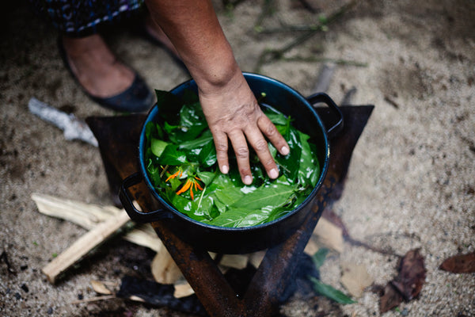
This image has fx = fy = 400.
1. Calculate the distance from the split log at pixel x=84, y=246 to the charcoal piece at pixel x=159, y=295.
about 6.4 inches
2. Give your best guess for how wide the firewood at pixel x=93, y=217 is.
about 1.8 inches
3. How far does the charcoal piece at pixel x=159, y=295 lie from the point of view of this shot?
about 28.1 inches
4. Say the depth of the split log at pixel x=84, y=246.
about 28.6 inches
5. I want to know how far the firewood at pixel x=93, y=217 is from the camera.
about 30.8 inches
